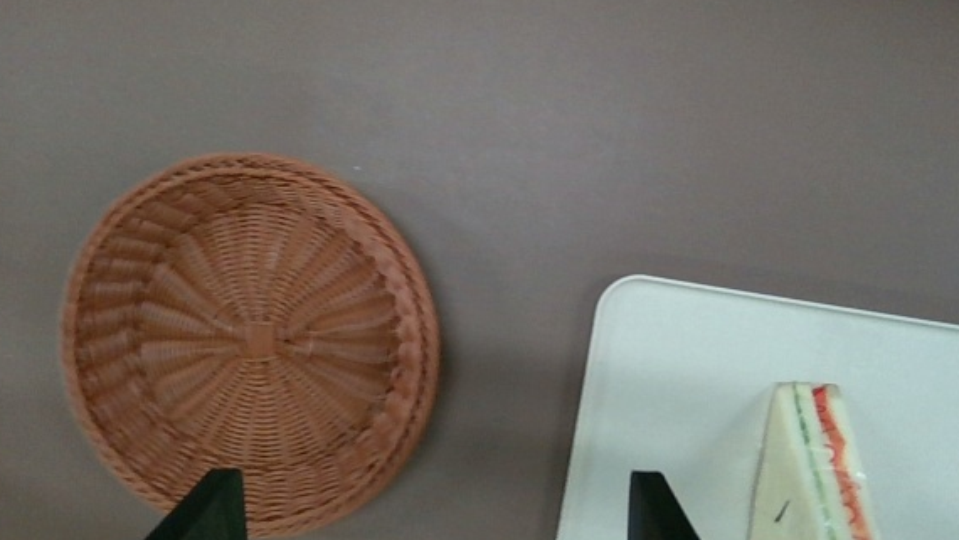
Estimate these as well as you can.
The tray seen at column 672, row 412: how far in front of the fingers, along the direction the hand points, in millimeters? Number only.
351

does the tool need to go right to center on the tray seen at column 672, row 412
Yes.

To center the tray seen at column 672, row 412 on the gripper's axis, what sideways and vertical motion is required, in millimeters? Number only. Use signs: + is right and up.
162, -124

